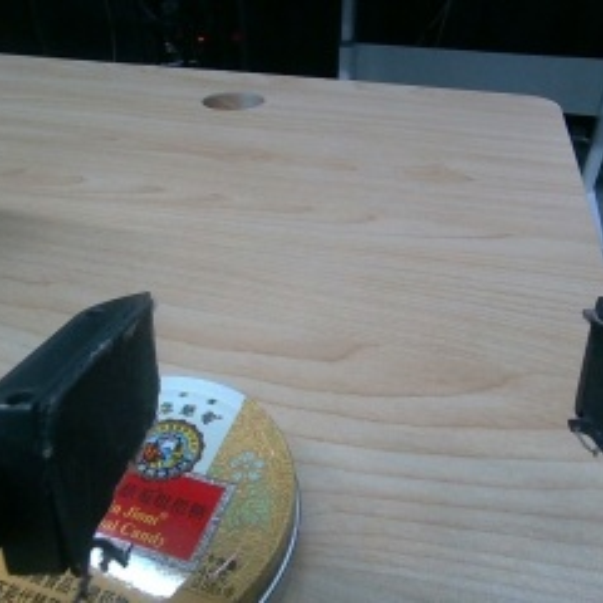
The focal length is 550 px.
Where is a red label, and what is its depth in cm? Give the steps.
Position in the image: (159, 513)
Opposite edges: (149, 548), (171, 482)
Span in the image = √((171 − 149)² + (548 − 482)²) = 70 px
Real span ≈ 1.4 cm
Depth = focal length × real span ÷ span in the image = 550 × 1.4 ÷ 70 = 11.0 cm
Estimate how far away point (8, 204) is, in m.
0.28
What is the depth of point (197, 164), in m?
0.32
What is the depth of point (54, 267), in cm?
23.3
